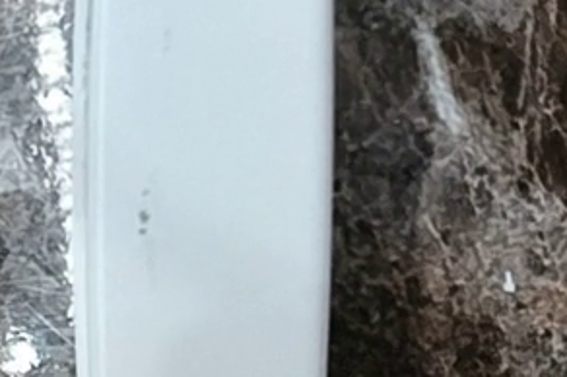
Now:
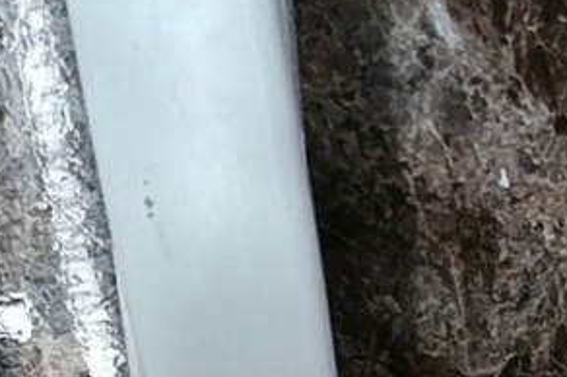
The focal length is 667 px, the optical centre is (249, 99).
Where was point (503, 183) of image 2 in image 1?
[508, 287]
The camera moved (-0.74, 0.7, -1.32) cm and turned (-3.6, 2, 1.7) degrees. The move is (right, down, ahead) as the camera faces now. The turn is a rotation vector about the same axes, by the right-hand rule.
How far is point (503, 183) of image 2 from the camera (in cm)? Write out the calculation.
Same point in image 1: (508, 287)
Lens distortion: too large to triangulate
Depth by eye ~ 11.1 cm
